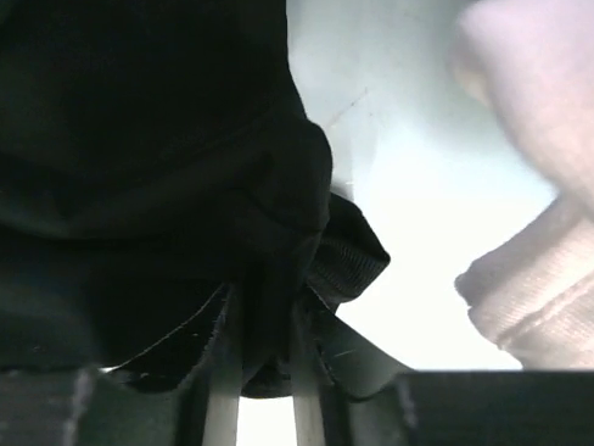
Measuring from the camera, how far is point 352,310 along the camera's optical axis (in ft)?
0.555

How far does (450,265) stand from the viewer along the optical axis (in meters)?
0.169

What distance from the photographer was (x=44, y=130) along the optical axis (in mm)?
115

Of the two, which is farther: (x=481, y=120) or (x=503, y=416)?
(x=481, y=120)

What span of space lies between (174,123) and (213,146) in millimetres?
12

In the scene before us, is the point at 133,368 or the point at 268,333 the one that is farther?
the point at 268,333

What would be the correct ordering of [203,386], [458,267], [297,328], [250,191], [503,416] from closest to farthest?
[503,416] < [203,386] < [297,328] < [250,191] < [458,267]

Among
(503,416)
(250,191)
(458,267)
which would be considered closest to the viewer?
(503,416)

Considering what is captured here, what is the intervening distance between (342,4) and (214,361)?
0.297 ft

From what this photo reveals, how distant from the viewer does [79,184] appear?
0.120 m

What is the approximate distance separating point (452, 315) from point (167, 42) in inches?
5.38

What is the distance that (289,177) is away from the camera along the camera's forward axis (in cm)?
12.9

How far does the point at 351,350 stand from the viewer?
0.088 metres

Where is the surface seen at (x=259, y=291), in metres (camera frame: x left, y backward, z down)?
(0.011, -0.139, 0.020)

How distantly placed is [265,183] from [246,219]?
0.011m

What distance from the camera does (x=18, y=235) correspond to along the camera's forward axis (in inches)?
4.84

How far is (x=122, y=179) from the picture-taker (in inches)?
4.79

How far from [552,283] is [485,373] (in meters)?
0.035

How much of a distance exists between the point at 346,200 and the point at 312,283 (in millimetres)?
29

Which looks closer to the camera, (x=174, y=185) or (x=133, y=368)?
(x=133, y=368)

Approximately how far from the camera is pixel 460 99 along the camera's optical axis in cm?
14.0

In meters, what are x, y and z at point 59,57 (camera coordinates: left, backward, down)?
(0.056, -0.109, -0.039)

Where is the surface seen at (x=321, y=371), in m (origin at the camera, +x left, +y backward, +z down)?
(-0.004, -0.077, 0.024)
